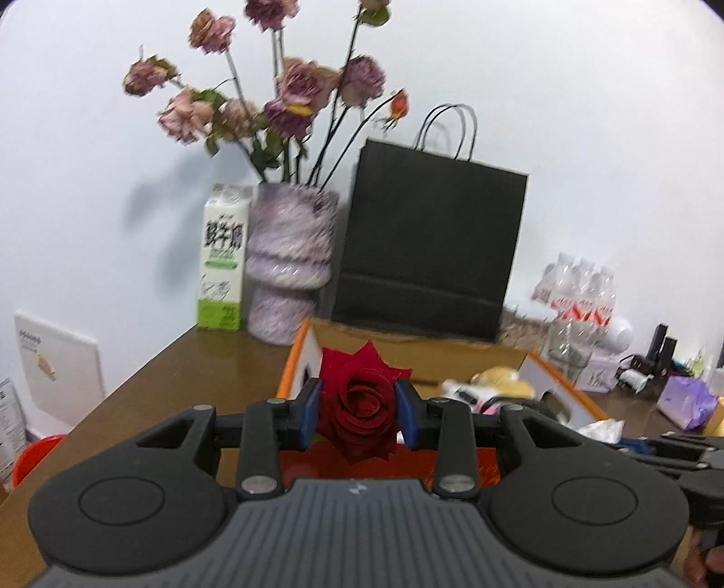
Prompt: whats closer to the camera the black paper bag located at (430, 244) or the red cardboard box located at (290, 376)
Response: The red cardboard box is nearer the lens.

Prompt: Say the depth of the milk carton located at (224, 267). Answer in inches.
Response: The milk carton located at (224, 267) sits about 19.4 inches away.

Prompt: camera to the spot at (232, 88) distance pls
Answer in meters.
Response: Roughly 0.499 meters.

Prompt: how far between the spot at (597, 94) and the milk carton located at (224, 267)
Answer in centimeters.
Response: Close to 81.3 centimeters.

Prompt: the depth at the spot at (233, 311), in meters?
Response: Close to 0.516 meters.

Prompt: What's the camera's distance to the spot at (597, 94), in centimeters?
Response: The depth is 48.1 centimeters.

